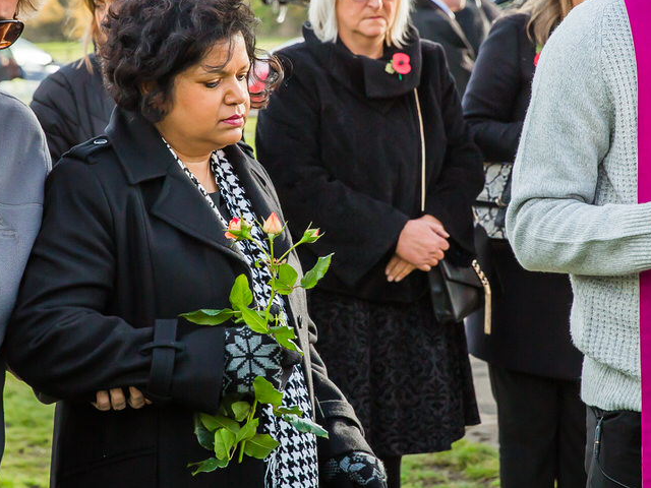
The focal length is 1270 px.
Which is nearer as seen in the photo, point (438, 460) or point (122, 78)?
point (122, 78)

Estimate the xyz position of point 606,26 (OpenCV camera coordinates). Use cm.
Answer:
(56, -44, 258)

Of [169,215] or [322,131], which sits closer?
[169,215]

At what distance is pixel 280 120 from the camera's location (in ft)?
13.1

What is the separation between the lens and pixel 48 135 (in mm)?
4027

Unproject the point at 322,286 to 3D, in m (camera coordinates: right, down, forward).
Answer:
(-0.01, 0.13, 3.96)

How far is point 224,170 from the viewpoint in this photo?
2.84 metres

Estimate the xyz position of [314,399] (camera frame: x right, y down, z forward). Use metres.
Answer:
(-0.02, 0.33, 2.77)

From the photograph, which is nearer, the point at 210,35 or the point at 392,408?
the point at 210,35

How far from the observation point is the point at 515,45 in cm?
434

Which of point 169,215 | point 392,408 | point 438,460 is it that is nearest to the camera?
point 169,215

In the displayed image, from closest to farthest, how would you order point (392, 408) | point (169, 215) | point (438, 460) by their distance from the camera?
point (169, 215) < point (392, 408) < point (438, 460)

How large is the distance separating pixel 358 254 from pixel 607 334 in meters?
1.32

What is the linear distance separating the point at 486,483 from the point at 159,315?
10.6 feet

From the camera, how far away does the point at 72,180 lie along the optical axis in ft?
8.51

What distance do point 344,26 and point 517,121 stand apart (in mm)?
718

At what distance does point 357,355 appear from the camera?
3917 mm

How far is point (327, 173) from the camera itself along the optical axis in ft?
13.1

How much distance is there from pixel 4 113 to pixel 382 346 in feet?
5.51

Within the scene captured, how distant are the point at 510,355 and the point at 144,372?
189cm

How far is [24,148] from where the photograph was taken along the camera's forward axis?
264 centimetres

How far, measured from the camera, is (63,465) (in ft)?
8.43

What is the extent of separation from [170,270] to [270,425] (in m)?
0.37
